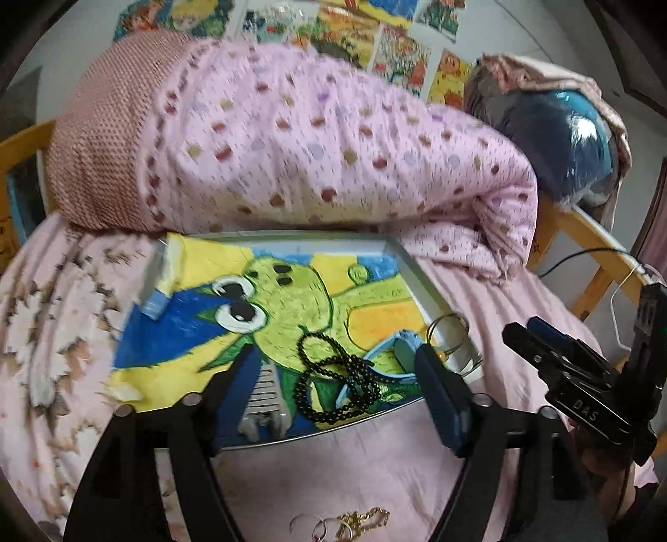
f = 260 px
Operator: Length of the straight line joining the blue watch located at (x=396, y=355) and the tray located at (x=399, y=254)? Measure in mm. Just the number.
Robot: 181
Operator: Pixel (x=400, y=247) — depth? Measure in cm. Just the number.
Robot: 39.2
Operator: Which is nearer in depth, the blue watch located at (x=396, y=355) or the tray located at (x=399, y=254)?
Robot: blue watch
